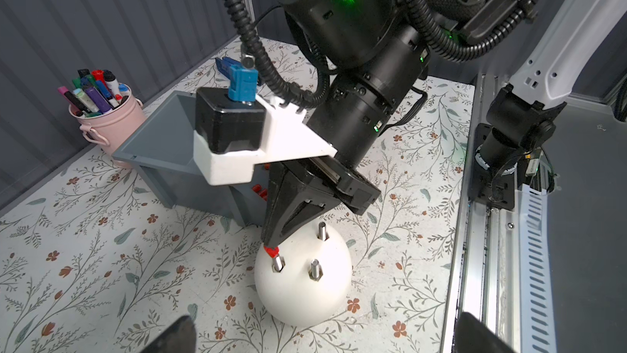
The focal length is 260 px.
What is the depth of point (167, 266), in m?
0.387
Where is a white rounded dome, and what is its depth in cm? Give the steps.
Pixel: (303, 290)
Opposite edges: (259, 299), (350, 255)
Span in the image = √((350 − 259)² + (299 − 255)²) = 101 px
Physical span ≈ 11.1 cm
Depth = focal length × physical span / span in the image = 260 × 11.1 / 101 = 28.6 cm
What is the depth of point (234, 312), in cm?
34.9
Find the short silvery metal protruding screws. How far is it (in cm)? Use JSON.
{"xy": [277, 263], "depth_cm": 26.4}
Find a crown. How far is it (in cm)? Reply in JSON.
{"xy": [322, 230], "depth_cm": 28.3}
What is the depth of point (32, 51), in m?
0.436
